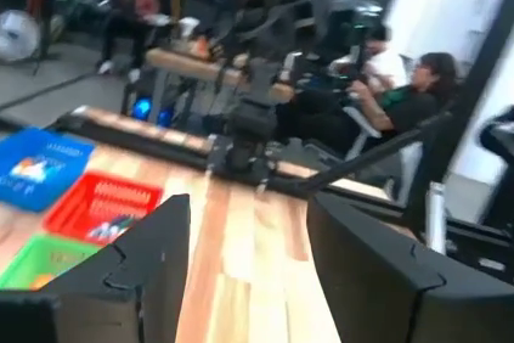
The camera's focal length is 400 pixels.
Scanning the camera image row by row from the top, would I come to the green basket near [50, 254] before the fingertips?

no

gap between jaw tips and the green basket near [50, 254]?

approximately 35.1 cm

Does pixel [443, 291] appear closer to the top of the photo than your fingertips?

no

